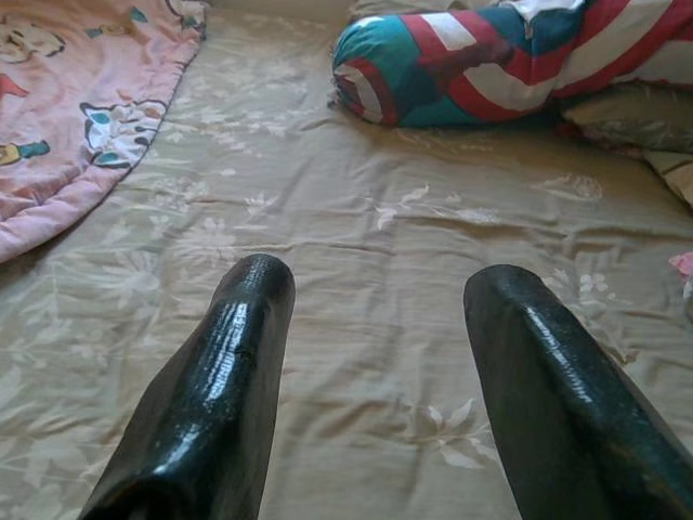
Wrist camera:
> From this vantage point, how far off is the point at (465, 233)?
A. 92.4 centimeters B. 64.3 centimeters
B
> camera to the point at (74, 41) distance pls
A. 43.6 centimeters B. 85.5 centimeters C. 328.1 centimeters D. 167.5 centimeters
B
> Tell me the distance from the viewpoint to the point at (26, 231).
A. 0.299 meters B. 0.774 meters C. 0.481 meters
C
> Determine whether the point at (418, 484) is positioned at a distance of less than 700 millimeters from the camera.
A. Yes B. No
A
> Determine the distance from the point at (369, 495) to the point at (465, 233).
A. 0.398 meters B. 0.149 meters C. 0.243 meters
A
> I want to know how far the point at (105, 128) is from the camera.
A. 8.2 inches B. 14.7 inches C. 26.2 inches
C
